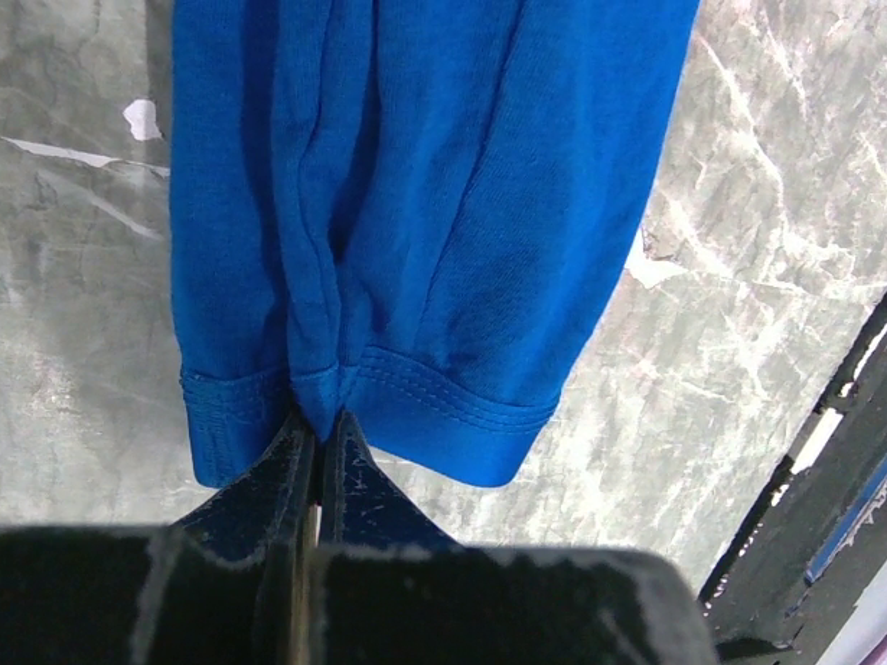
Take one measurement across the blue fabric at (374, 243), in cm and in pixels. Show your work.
Real size: about 9.6 cm
Endpoints: (173, 243), (629, 243)
Size in the image = 629 - 173 = 456 px
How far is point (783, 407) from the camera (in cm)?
23.2
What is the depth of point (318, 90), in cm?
11.2
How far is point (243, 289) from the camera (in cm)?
12.4
